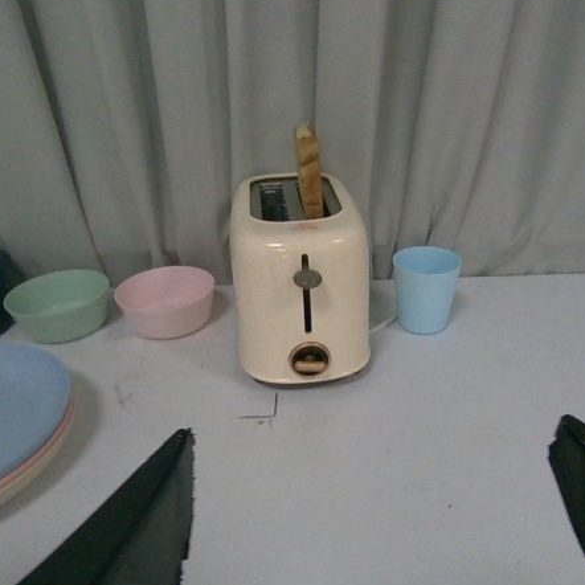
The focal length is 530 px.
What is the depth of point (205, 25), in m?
0.536
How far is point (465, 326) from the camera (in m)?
0.626
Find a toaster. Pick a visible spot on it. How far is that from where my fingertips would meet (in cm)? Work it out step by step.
Where the fingertips would meet: pixel (349, 433), depth: about 10.0 cm
Toaster: pixel (299, 268), depth: about 45.9 cm
Forward = object depth - fingertip depth = 45.9 - 10.0 = 35.9 cm
Right of the fingertips: about -1.5 cm
Down from the fingertips: about -6.3 cm
Total distance = sqrt(forward^2 + right^2 + down^2) = sqrt(35.9^2 + (-1.5)^2 + (-6.3)^2) = 36.5 cm
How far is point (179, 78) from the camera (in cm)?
55.6
